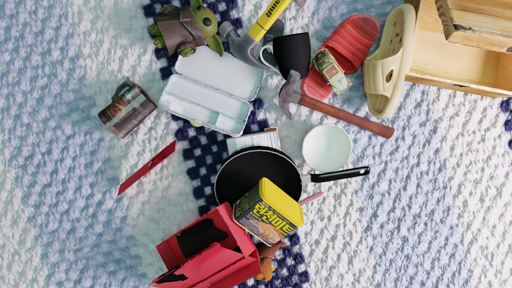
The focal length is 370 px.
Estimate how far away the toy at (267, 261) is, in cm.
91.4
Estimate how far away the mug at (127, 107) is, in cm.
85.3
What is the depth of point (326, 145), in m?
0.85
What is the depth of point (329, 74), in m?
0.81
